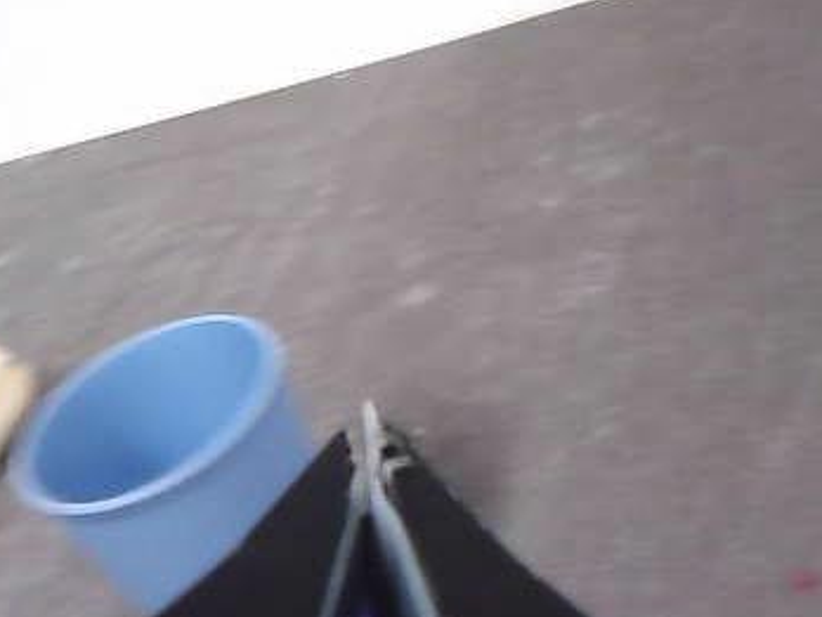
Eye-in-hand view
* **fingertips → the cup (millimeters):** 236
